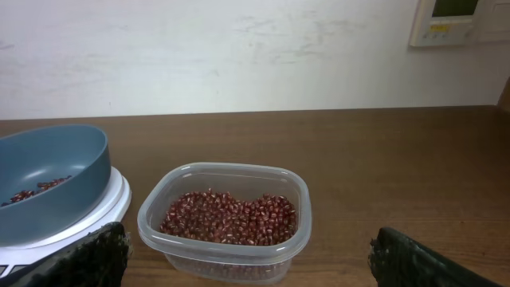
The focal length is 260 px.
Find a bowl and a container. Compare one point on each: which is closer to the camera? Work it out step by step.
Bowl: at (46, 154), depth ≈ 34.9 cm
Container: at (225, 262), depth ≈ 20.1 cm
Compare the depths: 20.1 < 34.9
Answer: container
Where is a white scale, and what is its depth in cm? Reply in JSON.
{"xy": [20, 255], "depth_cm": 26.5}
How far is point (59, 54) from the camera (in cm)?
56.7
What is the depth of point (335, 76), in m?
0.584
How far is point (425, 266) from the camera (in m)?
0.068
